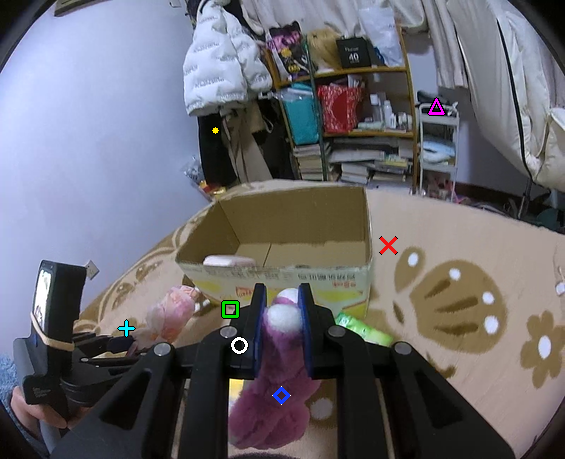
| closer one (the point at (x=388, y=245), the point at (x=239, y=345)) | the point at (x=239, y=345) |
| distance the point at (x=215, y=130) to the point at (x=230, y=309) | 105.7 cm |
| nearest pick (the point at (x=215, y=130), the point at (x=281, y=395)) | the point at (x=281, y=395) |
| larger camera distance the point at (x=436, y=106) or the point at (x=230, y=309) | the point at (x=436, y=106) |
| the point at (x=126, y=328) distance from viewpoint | 31.6 cm |
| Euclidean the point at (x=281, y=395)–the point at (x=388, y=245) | 32.3 cm |
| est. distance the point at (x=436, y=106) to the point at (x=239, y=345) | 104.5 cm |
